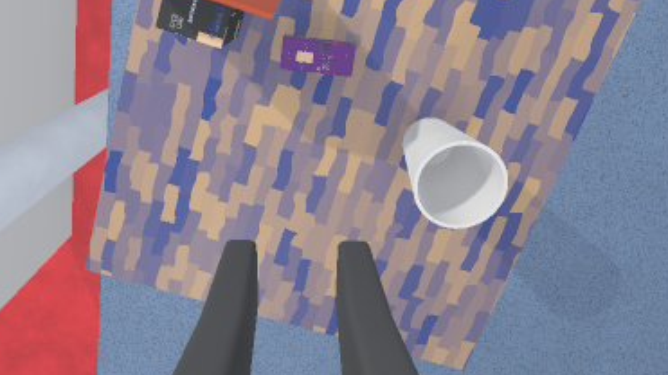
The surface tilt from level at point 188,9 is 0 degrees.
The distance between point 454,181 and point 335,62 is 147 millimeters.
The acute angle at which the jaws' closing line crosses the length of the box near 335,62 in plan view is 6 degrees.
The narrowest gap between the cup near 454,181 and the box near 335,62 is 74 millimeters.
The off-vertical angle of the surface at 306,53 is 90 degrees.
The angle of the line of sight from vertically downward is 22 degrees.
